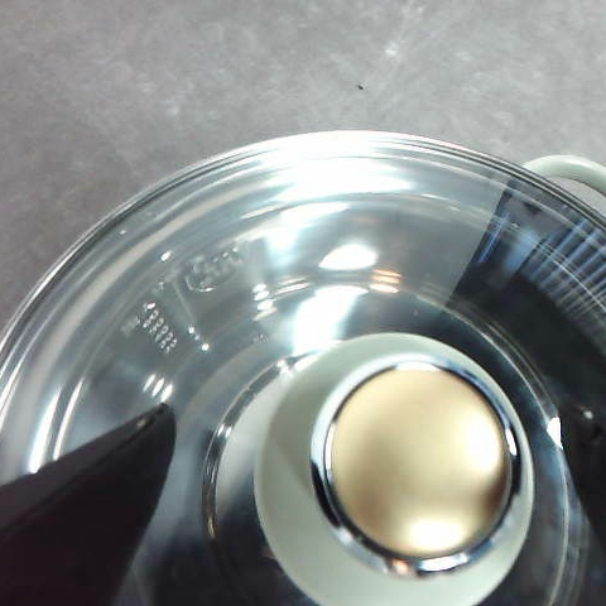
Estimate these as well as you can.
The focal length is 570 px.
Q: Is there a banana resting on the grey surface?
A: No, there is no banana on the grey surface.
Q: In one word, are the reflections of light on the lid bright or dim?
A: Bright
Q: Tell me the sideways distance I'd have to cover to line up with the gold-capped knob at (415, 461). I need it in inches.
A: 0.4 inches to the right
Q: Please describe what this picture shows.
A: The picture shows a close view from above of a transparent glass lid with a pale green and gold knob, set over a grey surface, with a dark gripper finger at the lower left.
